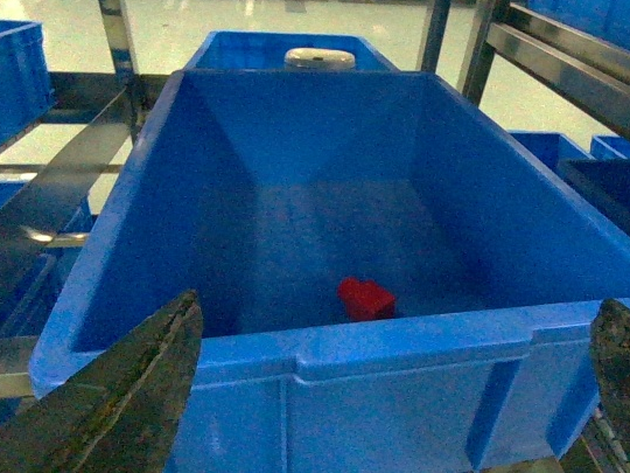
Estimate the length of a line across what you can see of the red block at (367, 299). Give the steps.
Actual span ≈ 6.0 cm
Edge pixels: (340, 299), (396, 299)
Span in pixels = 396 − 340 = 56 px
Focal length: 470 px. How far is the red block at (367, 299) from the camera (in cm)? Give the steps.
Depth = focal length × actual span / span in pixels = 470 × 6.0 / 56 = 50.4 cm
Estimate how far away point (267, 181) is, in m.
0.689
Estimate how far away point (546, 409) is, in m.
0.313
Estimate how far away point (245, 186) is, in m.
0.682
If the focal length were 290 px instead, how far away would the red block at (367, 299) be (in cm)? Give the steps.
Depth = focal length × actual span / span in pixels = 290 × 6.0 / 56 = 31.1 cm
